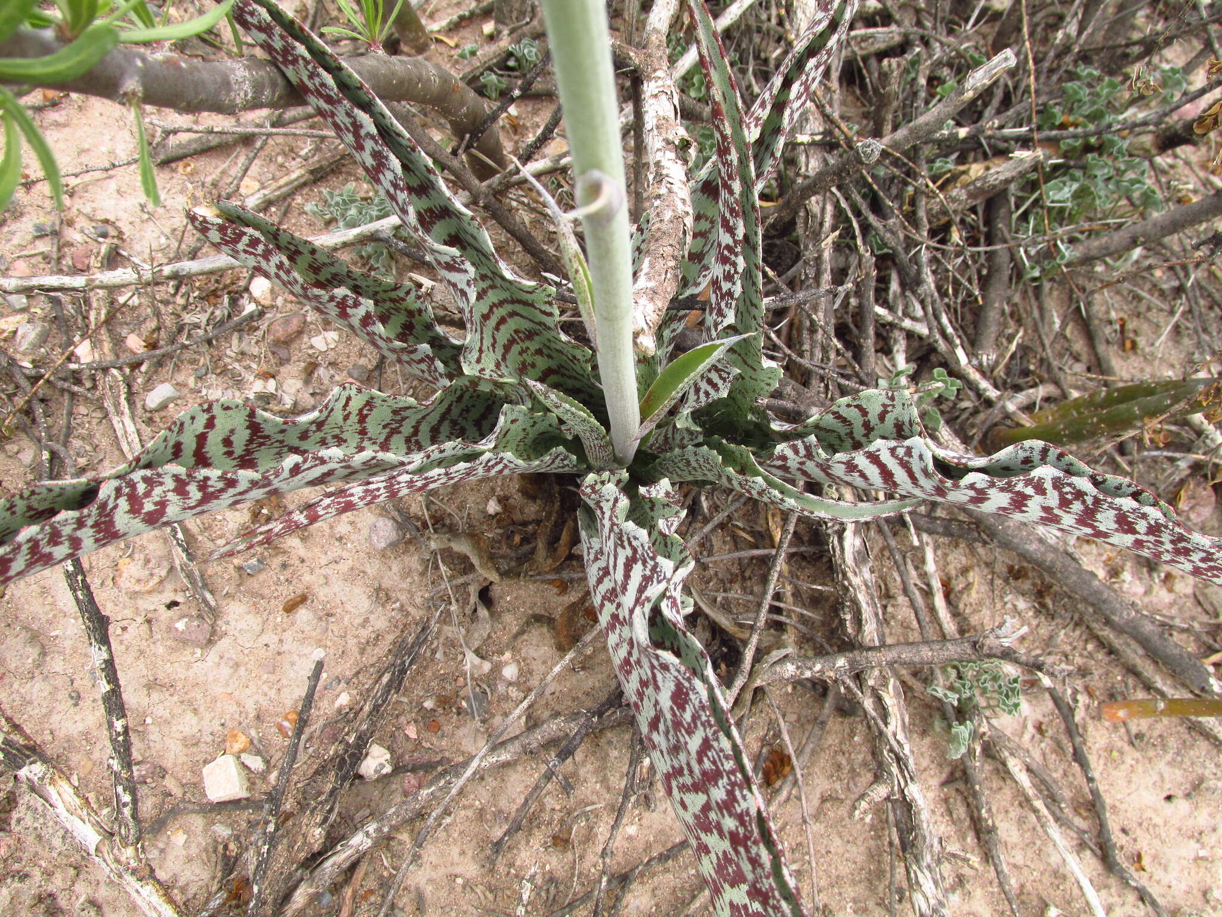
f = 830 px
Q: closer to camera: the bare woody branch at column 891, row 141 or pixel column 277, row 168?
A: The bare woody branch at column 891, row 141.
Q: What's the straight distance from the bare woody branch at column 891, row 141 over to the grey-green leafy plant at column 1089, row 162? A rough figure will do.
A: 14 cm.
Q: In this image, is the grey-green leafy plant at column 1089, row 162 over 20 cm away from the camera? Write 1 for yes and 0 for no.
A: 1
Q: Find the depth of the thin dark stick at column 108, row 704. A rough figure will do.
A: 34 cm.
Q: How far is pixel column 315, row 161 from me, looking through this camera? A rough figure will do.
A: 45 cm.
